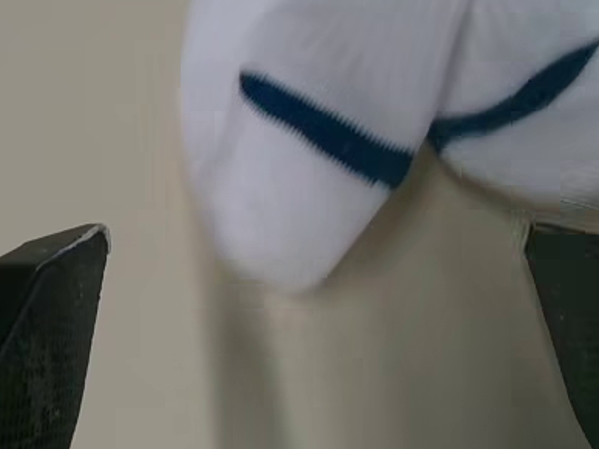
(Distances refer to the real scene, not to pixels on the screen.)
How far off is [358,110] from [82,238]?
0.054 m

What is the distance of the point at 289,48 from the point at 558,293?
62mm

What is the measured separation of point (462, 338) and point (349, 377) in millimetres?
26

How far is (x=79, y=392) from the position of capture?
85 mm

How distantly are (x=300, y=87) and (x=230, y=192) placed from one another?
1.06 inches

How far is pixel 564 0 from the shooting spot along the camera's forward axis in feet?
0.359

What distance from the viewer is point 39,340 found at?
7.0 centimetres

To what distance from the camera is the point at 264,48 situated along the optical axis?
0.370 ft

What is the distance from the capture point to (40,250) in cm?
8.0

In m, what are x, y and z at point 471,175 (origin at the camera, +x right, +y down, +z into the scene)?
(0.032, -0.009, 0.117)

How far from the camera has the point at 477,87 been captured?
0.115 m

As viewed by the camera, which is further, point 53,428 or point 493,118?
point 493,118

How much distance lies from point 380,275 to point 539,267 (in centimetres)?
3.7

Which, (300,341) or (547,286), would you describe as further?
(300,341)

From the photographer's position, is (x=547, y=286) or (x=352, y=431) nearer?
(x=547, y=286)

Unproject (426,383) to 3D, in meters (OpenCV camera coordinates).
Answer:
(0.024, 0.030, 0.119)

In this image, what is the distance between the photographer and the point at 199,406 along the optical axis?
0.147 metres

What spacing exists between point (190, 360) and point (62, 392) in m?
0.073

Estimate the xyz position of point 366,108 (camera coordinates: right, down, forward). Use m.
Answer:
(0.012, -0.022, 0.113)

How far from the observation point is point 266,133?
0.112 meters

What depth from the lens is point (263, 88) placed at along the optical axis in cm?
11.0
